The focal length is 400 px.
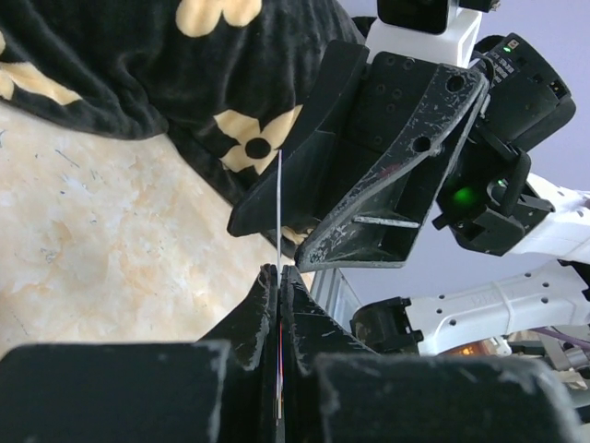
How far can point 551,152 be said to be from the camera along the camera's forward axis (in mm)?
656

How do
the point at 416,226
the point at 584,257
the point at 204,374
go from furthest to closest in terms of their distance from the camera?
the point at 584,257 > the point at 416,226 > the point at 204,374

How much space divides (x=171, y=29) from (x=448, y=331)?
0.436 meters

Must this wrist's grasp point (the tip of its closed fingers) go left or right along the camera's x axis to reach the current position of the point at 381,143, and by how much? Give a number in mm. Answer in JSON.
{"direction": "right", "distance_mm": 52}

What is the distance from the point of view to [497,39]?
0.260 m

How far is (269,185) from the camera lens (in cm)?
18.4

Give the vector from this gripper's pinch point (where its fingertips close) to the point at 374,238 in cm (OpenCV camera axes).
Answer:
(4.7, -1.0, 6.1)

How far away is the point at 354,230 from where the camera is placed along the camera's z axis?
0.186 meters

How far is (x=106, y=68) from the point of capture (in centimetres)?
37.8

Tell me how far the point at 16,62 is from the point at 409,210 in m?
0.337

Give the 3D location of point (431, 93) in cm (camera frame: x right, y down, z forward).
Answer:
(6.4, -6.0, 18.9)

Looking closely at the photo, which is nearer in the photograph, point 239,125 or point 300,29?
point 300,29

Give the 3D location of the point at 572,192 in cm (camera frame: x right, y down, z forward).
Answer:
(24.7, -2.6, 36.1)

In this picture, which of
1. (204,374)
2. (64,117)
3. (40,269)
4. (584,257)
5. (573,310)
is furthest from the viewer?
(573,310)

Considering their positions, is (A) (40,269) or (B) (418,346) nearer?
(A) (40,269)

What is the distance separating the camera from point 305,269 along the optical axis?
16.2 centimetres

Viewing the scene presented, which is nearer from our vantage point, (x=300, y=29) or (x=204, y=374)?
(x=204, y=374)

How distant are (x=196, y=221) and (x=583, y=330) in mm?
548

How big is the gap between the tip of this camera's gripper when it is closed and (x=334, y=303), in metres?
0.611

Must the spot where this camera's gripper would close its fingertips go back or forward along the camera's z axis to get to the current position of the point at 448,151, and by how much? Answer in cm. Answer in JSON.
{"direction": "forward", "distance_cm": 4.7}

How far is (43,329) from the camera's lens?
258 mm

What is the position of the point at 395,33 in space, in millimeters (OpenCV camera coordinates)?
(55, -103, 220)

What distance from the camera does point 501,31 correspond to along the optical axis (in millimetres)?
624

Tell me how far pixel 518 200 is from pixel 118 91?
0.388m

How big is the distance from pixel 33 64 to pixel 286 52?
0.829 feet

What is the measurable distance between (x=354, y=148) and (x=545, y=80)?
126mm

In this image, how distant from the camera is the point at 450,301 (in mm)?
479
